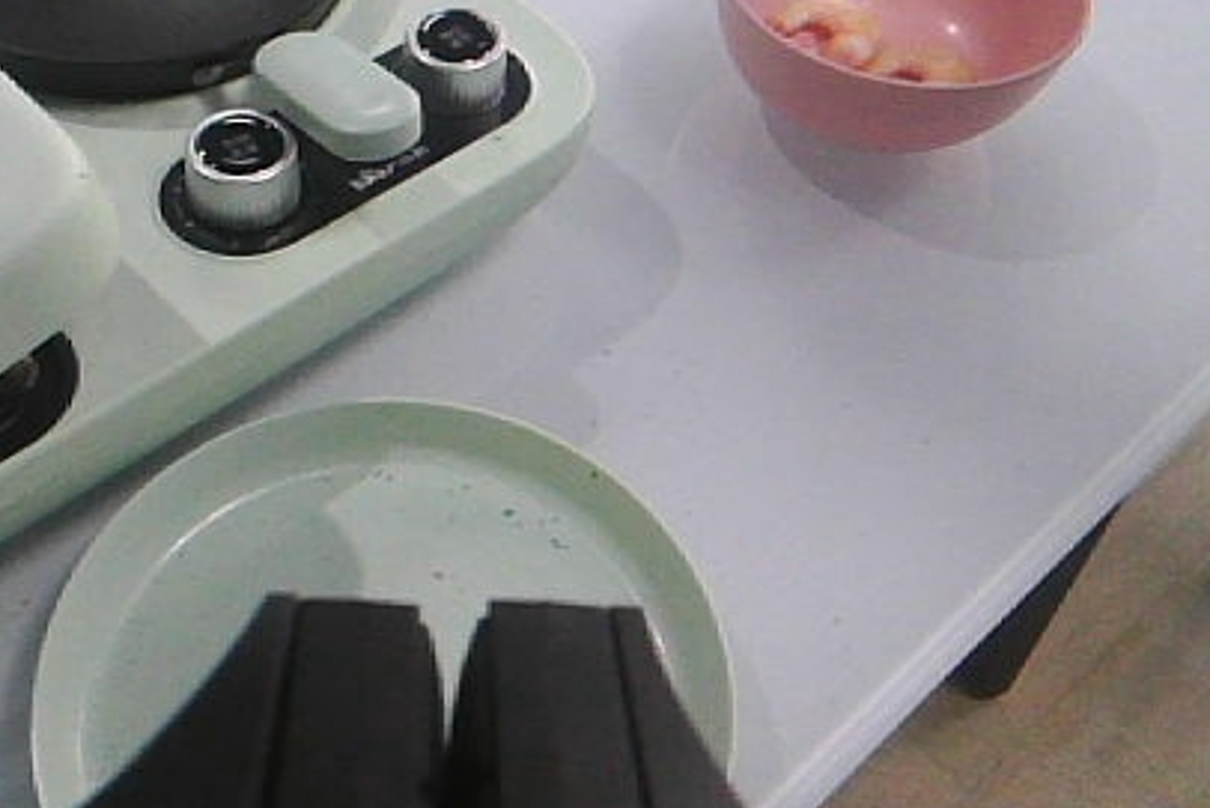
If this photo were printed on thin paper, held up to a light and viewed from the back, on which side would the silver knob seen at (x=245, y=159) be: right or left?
Right.

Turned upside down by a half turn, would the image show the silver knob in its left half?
No.

